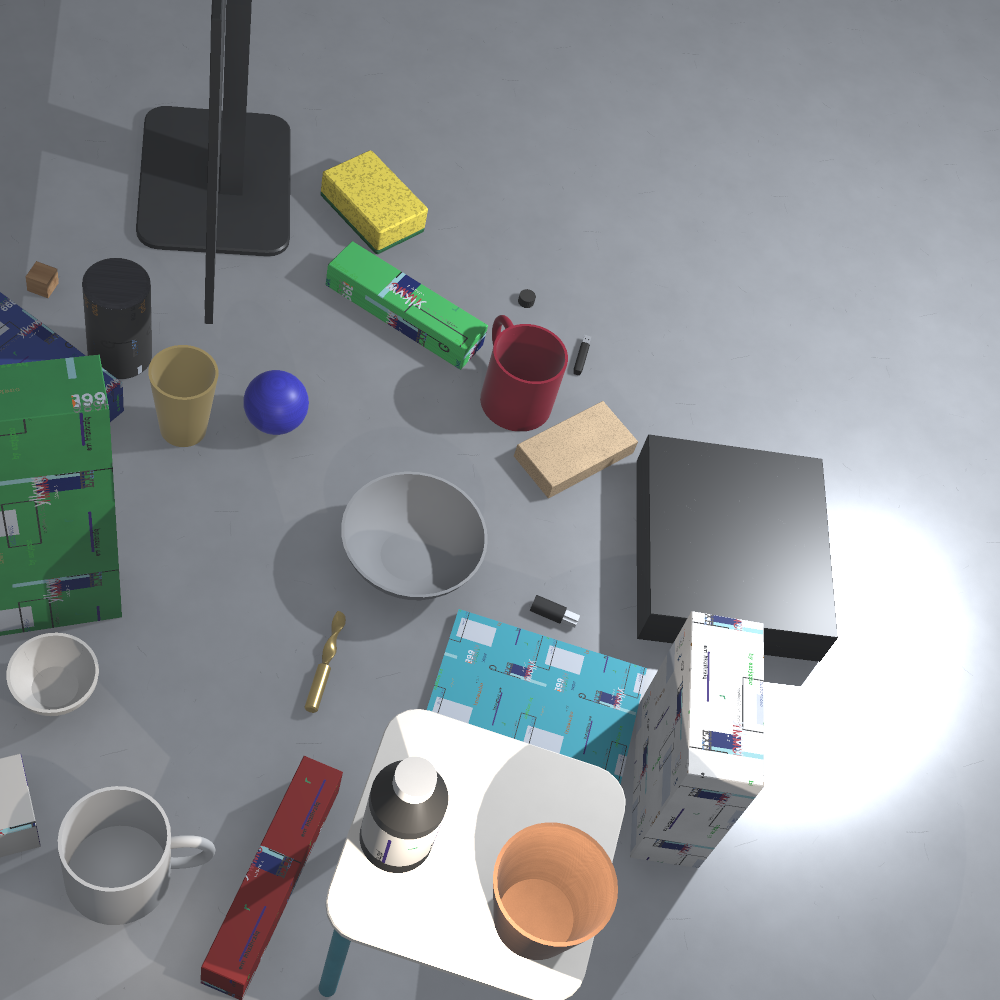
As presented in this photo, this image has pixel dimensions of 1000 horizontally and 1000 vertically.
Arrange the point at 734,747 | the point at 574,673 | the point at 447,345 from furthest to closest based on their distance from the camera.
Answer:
the point at 447,345 > the point at 574,673 > the point at 734,747

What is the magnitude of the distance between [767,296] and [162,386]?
0.728 m

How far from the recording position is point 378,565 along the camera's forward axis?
153.9cm

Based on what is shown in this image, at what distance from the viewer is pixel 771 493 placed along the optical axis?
5.290 feet

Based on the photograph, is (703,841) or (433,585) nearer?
(703,841)

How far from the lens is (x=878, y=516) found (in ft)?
5.537

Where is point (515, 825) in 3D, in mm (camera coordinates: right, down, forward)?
(12, 253, 1201)

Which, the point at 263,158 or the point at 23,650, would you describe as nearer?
the point at 23,650

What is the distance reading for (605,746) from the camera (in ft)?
4.815

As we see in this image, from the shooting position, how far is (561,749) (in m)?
1.458

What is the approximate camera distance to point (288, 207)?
5.810 ft

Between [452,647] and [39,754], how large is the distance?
393 millimetres

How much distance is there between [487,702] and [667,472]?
318mm

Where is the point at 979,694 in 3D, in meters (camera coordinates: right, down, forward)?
(0.492, 0.199, 1.585)

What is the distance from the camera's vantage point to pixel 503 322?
5.416 ft

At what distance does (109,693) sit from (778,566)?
666mm

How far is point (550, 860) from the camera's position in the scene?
3.790ft
